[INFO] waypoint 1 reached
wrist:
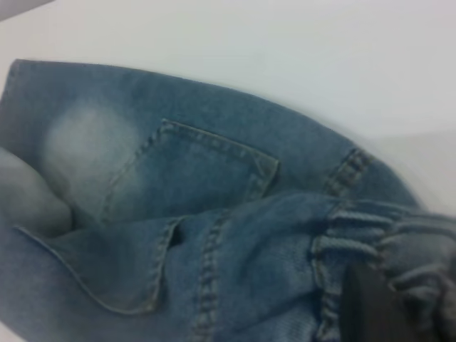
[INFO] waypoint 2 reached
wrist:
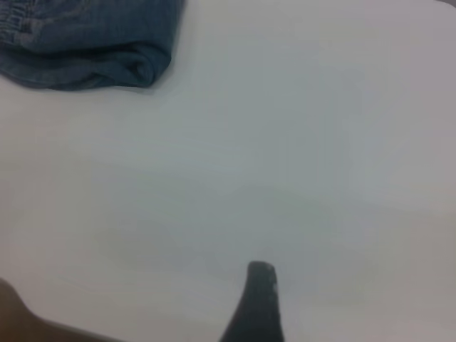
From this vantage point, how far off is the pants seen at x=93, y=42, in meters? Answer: around 0.543 meters
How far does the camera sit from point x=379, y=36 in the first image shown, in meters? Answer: around 0.224 meters
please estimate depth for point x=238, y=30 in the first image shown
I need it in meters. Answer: around 0.283 meters
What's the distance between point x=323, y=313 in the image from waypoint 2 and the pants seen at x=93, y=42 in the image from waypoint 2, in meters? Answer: around 0.411 meters
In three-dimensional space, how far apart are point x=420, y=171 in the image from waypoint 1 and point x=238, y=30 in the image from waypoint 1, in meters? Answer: around 0.149 meters
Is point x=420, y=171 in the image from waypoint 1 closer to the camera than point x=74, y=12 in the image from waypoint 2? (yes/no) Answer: yes
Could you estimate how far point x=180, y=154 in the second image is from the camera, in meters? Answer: around 0.491 meters
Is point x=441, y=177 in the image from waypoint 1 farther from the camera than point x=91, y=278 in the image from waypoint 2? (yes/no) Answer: no
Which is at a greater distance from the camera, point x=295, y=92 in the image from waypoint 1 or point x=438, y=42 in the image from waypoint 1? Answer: point x=295, y=92 in the image from waypoint 1
